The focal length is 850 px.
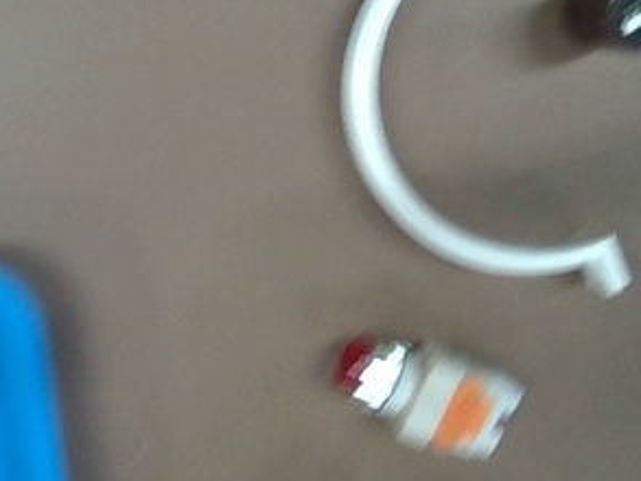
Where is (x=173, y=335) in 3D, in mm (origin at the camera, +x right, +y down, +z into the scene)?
(-70, 45, 396)

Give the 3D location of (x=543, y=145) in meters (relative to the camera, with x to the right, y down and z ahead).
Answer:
(0.100, -0.043, 0.396)

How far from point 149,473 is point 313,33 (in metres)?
0.22

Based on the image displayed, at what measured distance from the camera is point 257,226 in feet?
1.28

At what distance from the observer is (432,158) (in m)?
0.39

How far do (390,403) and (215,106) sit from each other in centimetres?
15.5

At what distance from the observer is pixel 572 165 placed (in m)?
0.40

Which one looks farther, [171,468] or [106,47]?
[171,468]

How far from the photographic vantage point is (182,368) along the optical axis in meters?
0.40

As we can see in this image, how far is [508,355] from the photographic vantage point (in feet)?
1.37

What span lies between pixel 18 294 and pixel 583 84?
0.27m

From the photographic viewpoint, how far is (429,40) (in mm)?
378

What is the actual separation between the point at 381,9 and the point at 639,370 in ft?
0.71

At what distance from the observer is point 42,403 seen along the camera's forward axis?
36.7cm

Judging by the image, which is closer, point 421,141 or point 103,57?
point 103,57

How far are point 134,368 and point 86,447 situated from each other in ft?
0.16

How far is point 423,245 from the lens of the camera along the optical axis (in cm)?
40.1

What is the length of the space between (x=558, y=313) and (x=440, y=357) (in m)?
0.06

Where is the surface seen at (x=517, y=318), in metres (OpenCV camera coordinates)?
(0.092, 0.037, 0.415)

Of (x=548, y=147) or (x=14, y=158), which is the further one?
(x=548, y=147)

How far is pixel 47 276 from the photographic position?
0.38 m
